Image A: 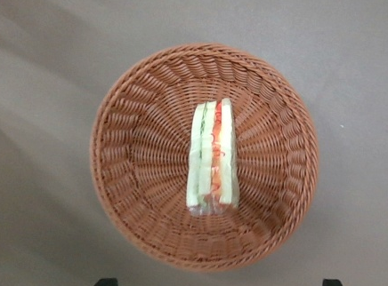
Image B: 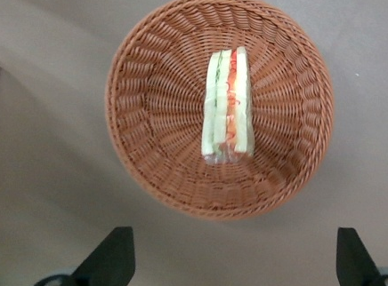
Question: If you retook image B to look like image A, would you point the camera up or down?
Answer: up

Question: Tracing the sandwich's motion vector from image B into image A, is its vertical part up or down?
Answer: down

